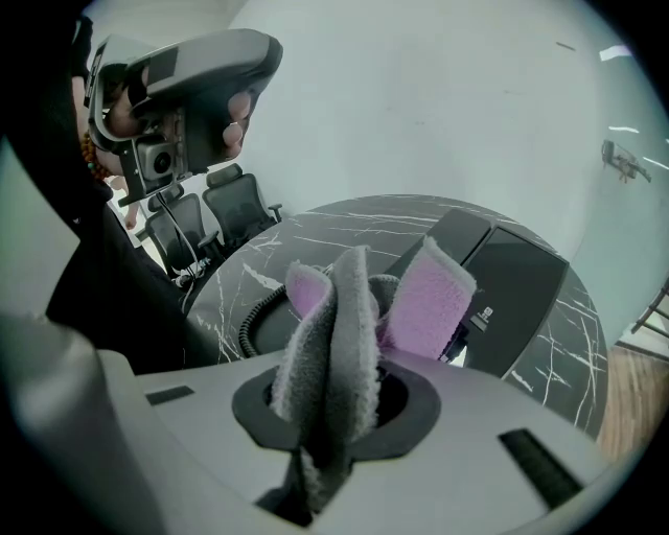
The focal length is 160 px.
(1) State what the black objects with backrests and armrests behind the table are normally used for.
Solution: Sitting on.
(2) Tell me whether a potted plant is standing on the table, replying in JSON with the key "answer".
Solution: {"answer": "no"}
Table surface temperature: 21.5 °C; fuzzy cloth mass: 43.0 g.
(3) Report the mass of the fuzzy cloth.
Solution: The fuzzy cloth has a mass of 43.0 g.
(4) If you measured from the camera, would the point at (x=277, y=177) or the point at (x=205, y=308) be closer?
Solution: The point at (x=205, y=308)
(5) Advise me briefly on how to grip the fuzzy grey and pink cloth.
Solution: Pinch a fold gently and lift.
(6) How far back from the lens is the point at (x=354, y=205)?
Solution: Approx. 538 mm
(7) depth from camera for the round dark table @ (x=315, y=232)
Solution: Approx. 401 mm
